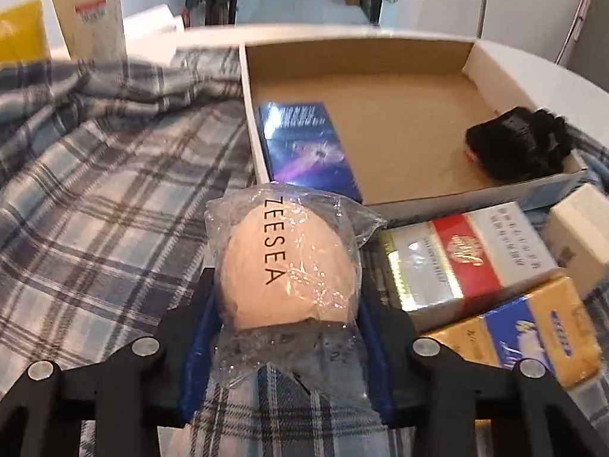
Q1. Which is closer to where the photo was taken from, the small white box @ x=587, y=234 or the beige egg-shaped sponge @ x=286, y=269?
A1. The beige egg-shaped sponge is the nearer one.

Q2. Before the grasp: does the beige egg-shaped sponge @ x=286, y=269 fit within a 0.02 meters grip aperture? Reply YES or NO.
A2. NO

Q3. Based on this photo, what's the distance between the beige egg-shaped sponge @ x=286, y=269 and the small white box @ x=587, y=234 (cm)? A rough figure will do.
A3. My estimate is 18 centimeters.

